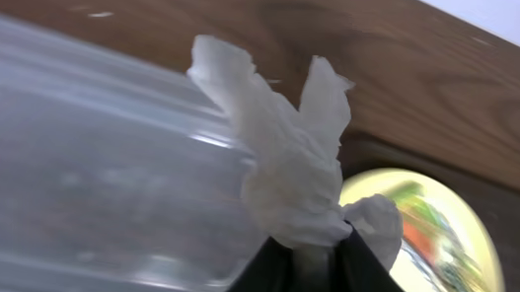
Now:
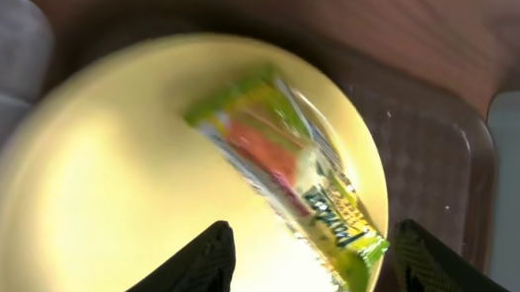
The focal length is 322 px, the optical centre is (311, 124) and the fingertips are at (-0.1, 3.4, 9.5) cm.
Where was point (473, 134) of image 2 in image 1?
out of view
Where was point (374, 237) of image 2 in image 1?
out of view
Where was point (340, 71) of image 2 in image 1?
[456, 185]
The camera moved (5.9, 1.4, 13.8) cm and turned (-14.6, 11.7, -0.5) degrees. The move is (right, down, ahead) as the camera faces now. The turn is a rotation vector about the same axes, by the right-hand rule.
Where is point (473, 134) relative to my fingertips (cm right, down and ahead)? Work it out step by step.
In image 1: out of view, so can't triangulate
Depth by eye ≈ 25.6 cm
Right of the camera = (x - centre x) · depth / focal length = (473 - 311) · 25.6 / 322 = 12.9 cm
Down from the camera = (y - centre y) · depth / focal length = (134 - 124) · 25.6 / 322 = 0.8 cm
From the fingertips = (right, down, depth) - fingertips = (12.9, 0.8, 25.6) - (-0.1, 3.4, 9.5) = (13.0, -2.6, 16.1) cm
Between the fingers? no
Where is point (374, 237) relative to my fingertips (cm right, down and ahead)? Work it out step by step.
In image 1: out of view, so can't triangulate
Depth by eye ≈ 18.4 cm
Right of the camera = (x - centre x) · depth / focal length = (374 - 311) · 18.4 / 322 = 3.6 cm
Down from the camera = (y - centre y) · depth / focal length = (237 - 124) · 18.4 / 322 = 6.5 cm
From the fingertips = (right, down, depth) - fingertips = (3.6, 6.5, 18.4) - (-0.1, 3.4, 9.5) = (3.7, 3.1, 8.9) cm
Between the fingers? no
